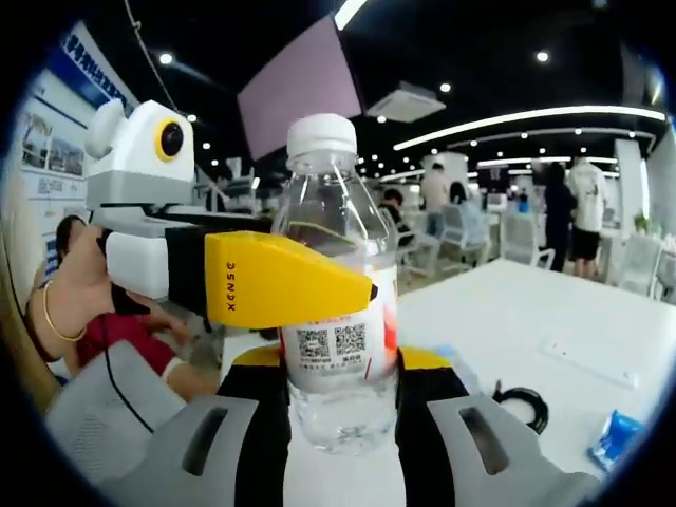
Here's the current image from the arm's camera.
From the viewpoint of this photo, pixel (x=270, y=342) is 46.8 centimeters away.
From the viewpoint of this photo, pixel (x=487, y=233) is 260.5 centimeters away.
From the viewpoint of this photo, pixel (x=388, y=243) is 8.8 centimeters away.
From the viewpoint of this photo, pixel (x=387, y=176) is 507.1 centimeters away.
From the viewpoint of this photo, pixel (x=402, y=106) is 269.4 centimeters away.
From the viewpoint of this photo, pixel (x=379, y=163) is 505.9 centimeters away.
